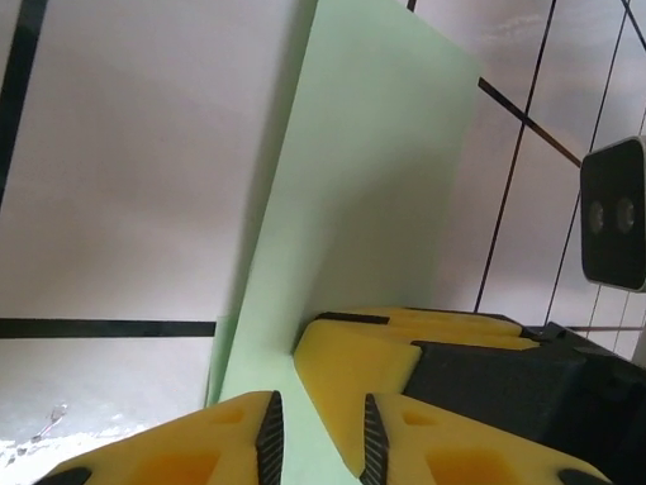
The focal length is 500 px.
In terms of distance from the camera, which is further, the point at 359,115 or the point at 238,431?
the point at 359,115

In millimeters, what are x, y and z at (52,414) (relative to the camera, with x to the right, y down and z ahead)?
(-56, 35, 102)

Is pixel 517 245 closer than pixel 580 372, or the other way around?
pixel 580 372

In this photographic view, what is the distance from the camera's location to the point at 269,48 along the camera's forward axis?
12.1cm

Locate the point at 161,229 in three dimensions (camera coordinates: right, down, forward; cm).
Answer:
(-3.6, -0.3, 11.1)

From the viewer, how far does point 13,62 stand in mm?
84

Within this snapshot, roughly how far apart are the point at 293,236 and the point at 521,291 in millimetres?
174

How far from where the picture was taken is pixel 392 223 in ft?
0.57

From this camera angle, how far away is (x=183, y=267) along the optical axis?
0.383ft

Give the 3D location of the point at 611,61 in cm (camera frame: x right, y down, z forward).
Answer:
(17.3, -10.8, 29.7)

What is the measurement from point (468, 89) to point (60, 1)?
0.476 ft

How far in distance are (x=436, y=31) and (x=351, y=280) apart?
0.291ft

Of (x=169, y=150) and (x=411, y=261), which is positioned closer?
(x=169, y=150)

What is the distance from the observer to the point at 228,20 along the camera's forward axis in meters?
0.11

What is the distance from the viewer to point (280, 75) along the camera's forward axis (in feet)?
0.41

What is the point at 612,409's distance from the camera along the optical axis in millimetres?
121

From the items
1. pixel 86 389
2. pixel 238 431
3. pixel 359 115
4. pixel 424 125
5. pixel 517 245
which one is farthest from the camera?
pixel 517 245

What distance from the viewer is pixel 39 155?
9.0 cm

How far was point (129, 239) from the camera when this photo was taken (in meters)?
0.11

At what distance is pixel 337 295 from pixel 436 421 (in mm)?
83

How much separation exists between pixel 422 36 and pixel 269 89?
67mm

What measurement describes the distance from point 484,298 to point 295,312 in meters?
0.12

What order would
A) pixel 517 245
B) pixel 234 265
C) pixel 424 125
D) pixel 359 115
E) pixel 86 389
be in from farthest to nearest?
pixel 517 245 > pixel 424 125 > pixel 359 115 > pixel 234 265 > pixel 86 389
